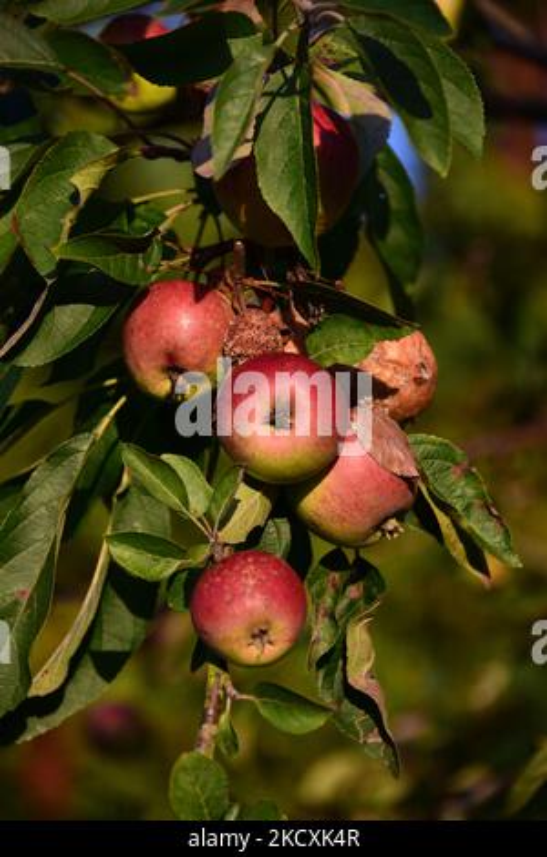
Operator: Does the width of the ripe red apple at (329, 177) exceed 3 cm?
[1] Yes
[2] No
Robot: [1] Yes
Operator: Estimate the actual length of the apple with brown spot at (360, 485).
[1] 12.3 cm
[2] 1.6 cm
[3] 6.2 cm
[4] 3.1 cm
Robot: [3] 6.2 cm
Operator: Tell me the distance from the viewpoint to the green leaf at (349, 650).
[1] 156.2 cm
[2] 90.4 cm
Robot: [2] 90.4 cm
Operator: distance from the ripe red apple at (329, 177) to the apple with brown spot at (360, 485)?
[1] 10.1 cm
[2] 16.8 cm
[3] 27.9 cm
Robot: [2] 16.8 cm
